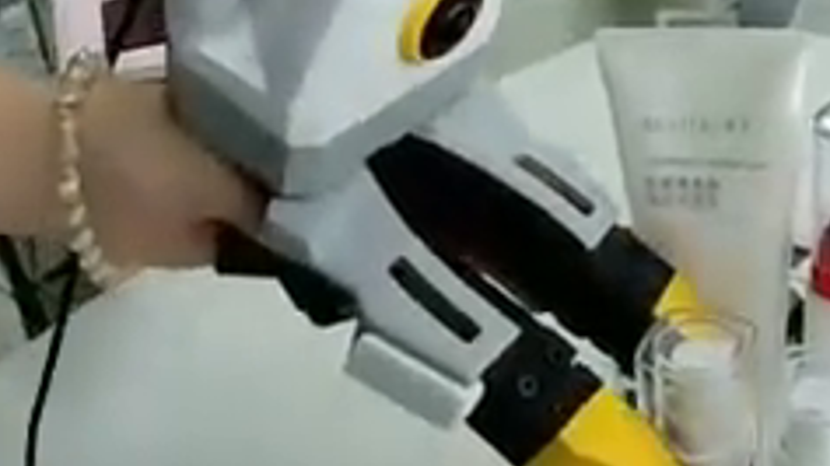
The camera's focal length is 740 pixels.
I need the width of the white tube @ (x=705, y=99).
4.9 centimeters
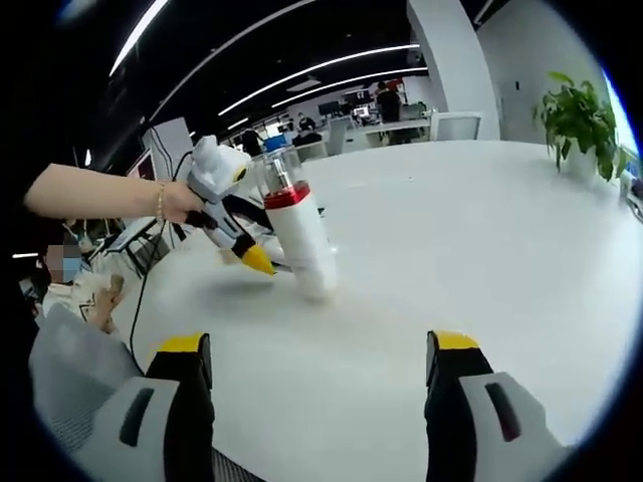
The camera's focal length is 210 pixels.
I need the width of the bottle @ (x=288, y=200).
4.5 centimeters
